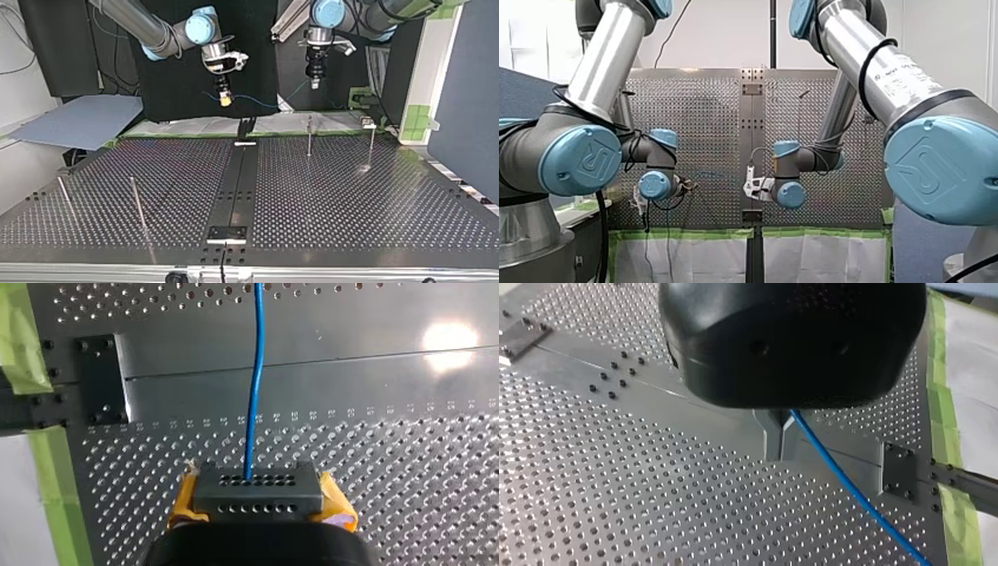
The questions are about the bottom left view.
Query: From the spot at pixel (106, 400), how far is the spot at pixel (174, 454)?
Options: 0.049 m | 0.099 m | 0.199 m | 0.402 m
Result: 0.099 m
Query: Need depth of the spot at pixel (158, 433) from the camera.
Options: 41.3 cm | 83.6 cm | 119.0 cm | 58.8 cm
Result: 41.3 cm
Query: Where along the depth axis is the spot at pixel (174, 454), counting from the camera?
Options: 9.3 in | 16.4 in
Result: 16.4 in
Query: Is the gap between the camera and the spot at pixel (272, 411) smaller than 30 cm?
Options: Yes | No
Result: No
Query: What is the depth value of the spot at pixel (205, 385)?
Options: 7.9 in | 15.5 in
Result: 15.5 in
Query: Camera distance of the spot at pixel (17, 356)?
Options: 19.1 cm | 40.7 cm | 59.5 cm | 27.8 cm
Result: 40.7 cm
